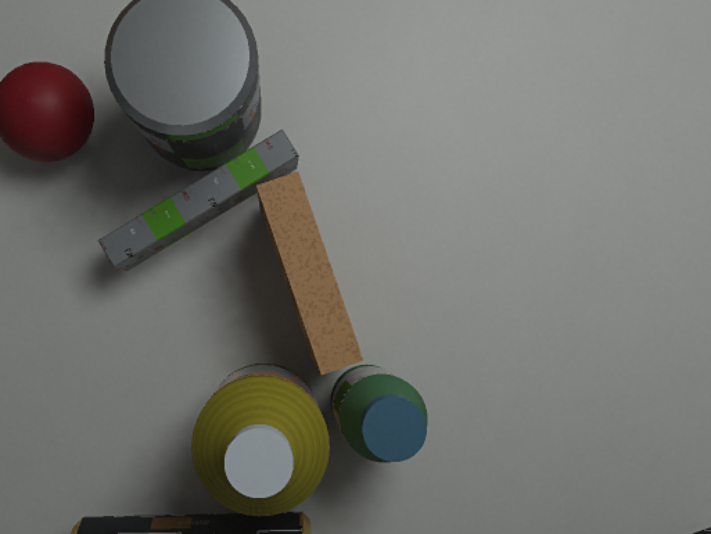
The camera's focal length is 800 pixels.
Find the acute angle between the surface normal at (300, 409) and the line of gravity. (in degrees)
53

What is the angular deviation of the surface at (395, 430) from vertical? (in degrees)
90

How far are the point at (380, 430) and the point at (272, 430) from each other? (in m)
0.06

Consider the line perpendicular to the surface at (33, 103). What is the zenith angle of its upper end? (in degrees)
6

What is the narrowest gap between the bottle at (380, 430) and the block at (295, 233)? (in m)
0.01

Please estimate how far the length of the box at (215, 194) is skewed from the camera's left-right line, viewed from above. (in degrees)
32

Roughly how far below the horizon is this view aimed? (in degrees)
84

